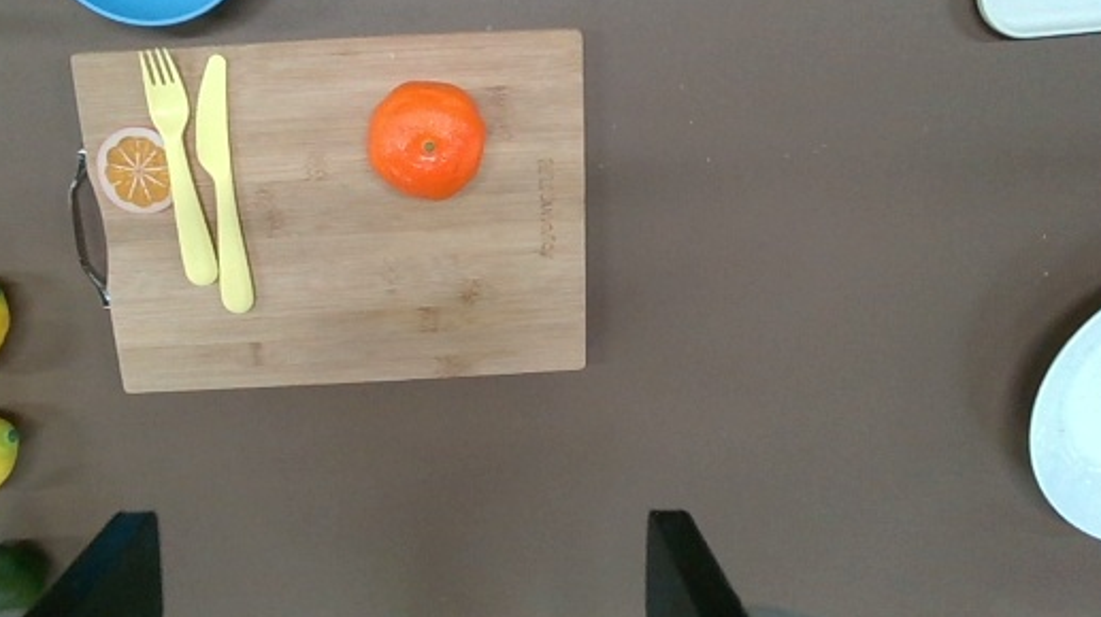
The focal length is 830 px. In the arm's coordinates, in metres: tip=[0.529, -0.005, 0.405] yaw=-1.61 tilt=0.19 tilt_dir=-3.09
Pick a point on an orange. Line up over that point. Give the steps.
Orange: pixel (424, 135)
Spot straight below the gripper: (429, 166)
Gap right in the image ≈ -0.003 m
Gap up in the image ≈ 0.020 m
Image right, in the arm's axes = (cos(yaw), sin(yaw)) = (cos(-1.61), sin(-1.61)) = (-0.039, -0.999)
Image up, in the arm's axes = (-sin(yaw), cos(yaw)) = (0.999, -0.039)
Move = gap right * image right + gap up * image up = -0.003 * (-0.039, -0.999) + 0.020 * (0.999, -0.039) = (0.020, 0.002) m
Target = tip + move = (0.529, -0.005) + (0.020, 0.002) = (0.549, -0.003) m
Length of the move = sqrt(0.020^2 + 0.002^2) = 0.02010 m
Lined up to begin with (within 0.02 m)? 0.02010 >= 0.02, so no
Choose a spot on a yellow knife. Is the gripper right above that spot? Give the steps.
Yellow knife: pixel (211, 103)
Spot straight below the gripper: (429, 166)
Gap right in the image ≈ -0.140 m
Gap up in the image ≈ 0.034 m
Image right, in the arm's axes = (cos(yaw), sin(yaw)) = (cos(-1.61), sin(-1.61)) = (-0.039, -0.999)
Image up, in the arm's axes = (-sin(yaw), cos(yaw)) = (0.999, -0.039)
Move = gap right * image right + gap up * image up = -0.140 * (-0.039, -0.999) + 0.034 * (0.999, -0.039) = (0.039, 0.139) m
Target = tip + move = (0.529, -0.005) + (0.039, 0.139) = (0.568, 0.134) m
Length of the move = sqrt(0.039^2 + 0.139^2) = 0.144 m
Lined up (within 0.02 m)? 0.144 >= 0.02, so no
